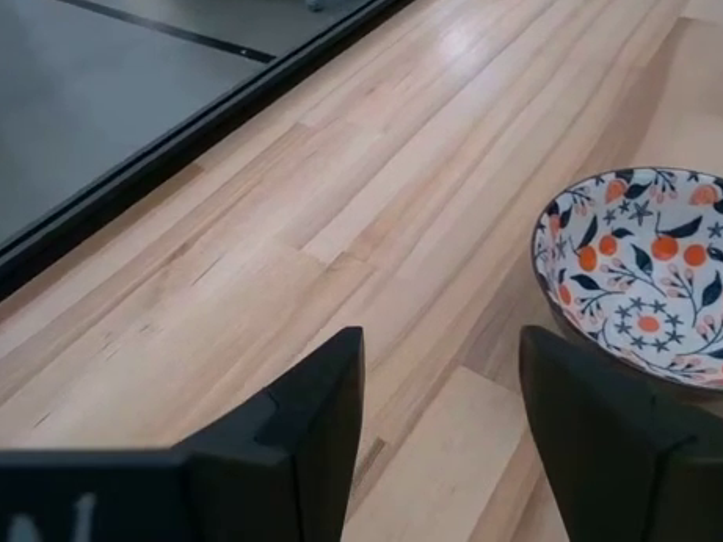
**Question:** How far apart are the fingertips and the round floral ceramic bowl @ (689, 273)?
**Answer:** about 7.7 inches

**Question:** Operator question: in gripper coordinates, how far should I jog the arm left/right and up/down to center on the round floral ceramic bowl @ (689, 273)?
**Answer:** right 5.3 inches; down 1.4 inches

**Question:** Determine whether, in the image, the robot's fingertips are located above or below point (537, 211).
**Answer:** below

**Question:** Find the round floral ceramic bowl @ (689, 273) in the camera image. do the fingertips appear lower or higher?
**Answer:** lower

